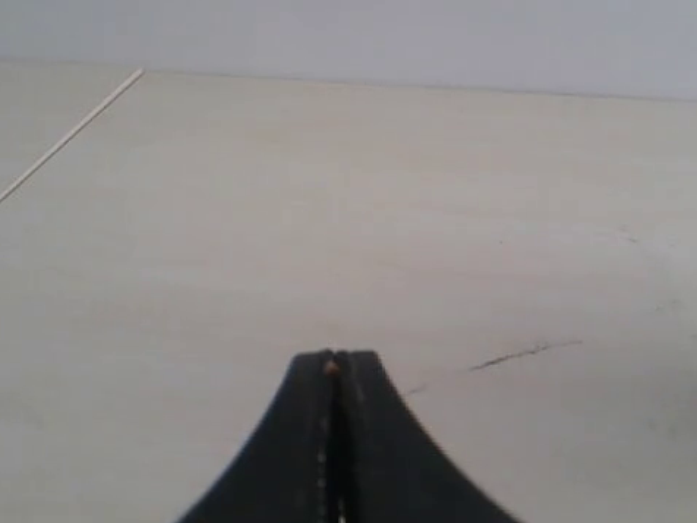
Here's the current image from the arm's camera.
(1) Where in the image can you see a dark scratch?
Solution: [524, 353]
